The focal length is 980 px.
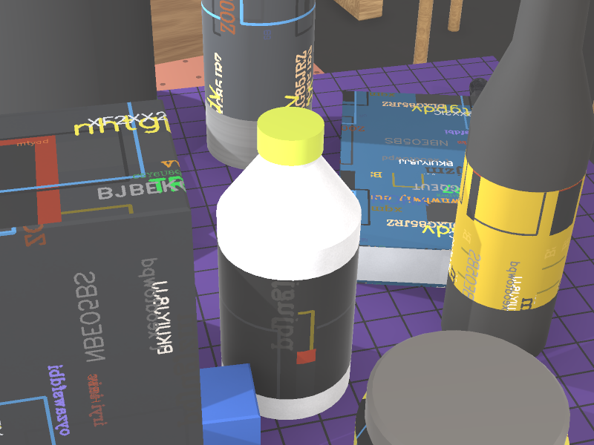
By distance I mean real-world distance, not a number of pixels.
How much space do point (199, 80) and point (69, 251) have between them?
56.1cm

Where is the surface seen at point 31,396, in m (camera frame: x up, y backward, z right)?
(-0.048, -0.271, -0.074)

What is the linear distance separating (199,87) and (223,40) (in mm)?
151

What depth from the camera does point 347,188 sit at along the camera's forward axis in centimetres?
46.4

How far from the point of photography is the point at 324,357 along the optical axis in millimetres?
481

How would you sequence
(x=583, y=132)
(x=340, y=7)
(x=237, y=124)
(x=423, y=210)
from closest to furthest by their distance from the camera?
(x=583, y=132) < (x=423, y=210) < (x=237, y=124) < (x=340, y=7)

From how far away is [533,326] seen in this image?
52.2cm

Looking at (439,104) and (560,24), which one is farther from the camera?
(439,104)

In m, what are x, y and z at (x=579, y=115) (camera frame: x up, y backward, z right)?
(0.050, -0.454, 0.131)

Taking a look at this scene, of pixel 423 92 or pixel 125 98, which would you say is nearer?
pixel 125 98

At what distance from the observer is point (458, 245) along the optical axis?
20.22 inches

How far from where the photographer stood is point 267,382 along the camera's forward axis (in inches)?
19.11

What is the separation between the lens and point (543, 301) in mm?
513

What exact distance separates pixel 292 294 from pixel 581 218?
0.277 meters

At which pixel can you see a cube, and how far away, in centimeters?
(229, 406), 45.8 centimeters

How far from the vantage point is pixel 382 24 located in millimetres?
2442

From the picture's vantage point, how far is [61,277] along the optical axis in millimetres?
250

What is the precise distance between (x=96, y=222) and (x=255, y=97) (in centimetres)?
41.9

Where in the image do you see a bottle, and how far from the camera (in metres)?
(289, 268), 0.441 metres
